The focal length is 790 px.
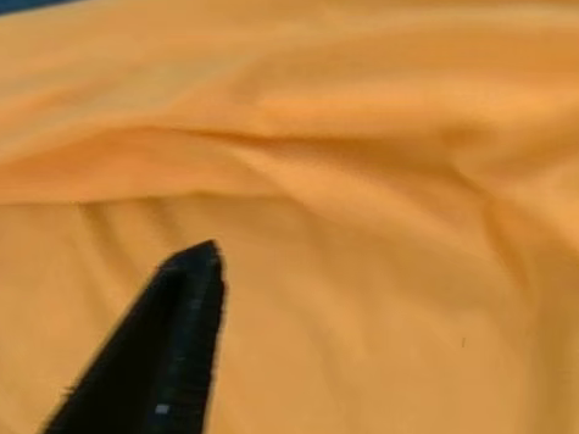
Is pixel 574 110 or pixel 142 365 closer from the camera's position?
pixel 142 365

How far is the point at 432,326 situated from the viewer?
26.8 centimetres

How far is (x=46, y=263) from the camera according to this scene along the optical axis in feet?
0.992

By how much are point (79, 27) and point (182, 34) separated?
0.038m

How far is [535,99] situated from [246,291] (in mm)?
118

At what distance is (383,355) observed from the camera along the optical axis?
0.898 ft

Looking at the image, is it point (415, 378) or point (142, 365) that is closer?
point (142, 365)

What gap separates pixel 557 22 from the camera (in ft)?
0.802

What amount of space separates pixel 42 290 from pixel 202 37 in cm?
11.1

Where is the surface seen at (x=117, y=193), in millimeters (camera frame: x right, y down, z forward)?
(-61, -8, 293)

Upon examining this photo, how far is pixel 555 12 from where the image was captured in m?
0.245

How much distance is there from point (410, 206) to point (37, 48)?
0.473 feet

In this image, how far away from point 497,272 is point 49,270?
0.164 meters

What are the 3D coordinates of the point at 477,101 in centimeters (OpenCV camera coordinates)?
(6.0, -3.6, 25.2)

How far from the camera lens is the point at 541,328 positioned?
10.06 inches

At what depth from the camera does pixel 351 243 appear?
27.4cm

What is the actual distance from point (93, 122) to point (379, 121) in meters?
0.099

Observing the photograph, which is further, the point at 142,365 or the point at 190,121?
the point at 190,121

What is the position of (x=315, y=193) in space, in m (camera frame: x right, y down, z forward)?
(0.009, -0.008, 0.272)

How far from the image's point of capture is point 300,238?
279mm

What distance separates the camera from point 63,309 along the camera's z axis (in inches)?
11.91
